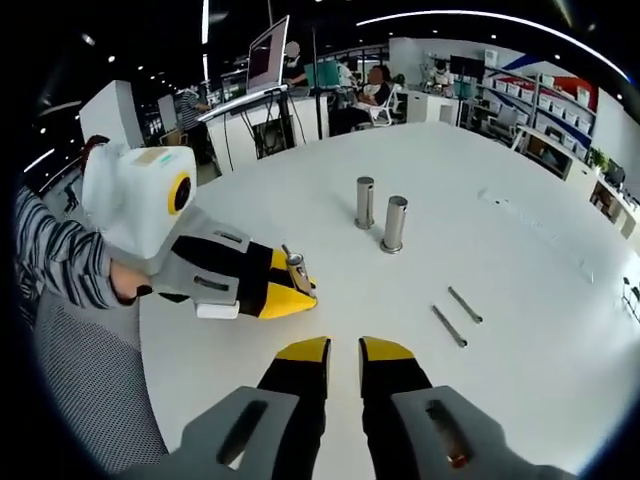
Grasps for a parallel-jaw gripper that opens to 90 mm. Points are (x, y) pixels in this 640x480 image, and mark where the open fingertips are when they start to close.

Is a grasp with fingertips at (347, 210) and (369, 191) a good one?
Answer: Yes

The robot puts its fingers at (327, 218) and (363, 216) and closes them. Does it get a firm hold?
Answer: No

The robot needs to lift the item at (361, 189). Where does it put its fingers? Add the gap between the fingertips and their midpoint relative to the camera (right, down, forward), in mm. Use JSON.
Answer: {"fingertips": [[348, 203], [381, 202]], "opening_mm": 41, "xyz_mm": [39, -51, 253]}

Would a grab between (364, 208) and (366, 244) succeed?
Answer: No

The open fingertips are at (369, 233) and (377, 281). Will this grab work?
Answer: No

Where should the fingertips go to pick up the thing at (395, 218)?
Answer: [[380, 221], [409, 225]]

